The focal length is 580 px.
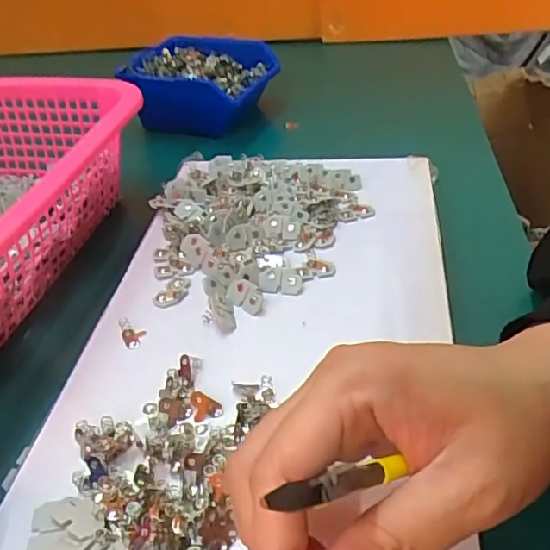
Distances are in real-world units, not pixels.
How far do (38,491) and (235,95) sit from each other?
1.355 ft

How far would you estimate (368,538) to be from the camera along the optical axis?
16.2 cm

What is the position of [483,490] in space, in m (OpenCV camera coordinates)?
(0.061, 0.063, 0.167)

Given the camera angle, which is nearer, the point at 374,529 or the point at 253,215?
the point at 374,529

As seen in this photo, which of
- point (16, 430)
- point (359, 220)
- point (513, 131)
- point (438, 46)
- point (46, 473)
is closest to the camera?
point (46, 473)

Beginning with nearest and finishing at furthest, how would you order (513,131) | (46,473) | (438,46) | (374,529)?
(374,529) → (46,473) → (438,46) → (513,131)

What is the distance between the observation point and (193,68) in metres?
0.588

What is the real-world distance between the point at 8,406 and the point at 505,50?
4.408ft

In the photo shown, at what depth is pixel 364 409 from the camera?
17.6cm

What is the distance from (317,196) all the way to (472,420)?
0.280 m

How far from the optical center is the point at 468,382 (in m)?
0.182

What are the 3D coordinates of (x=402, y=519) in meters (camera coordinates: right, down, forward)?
(0.036, 0.070, 0.164)

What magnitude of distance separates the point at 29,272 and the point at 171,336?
0.357ft

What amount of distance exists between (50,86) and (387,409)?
0.419 m

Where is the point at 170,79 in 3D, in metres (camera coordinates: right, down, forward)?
(-0.099, -0.185, 0.545)

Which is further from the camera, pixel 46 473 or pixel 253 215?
pixel 253 215

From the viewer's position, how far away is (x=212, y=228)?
395 millimetres

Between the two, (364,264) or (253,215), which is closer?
(364,264)

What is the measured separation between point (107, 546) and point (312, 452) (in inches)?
4.68

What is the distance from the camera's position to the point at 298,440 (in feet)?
0.552

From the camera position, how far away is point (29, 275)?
1.205 feet

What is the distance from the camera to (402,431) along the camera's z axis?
0.580ft

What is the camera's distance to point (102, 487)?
0.845ft
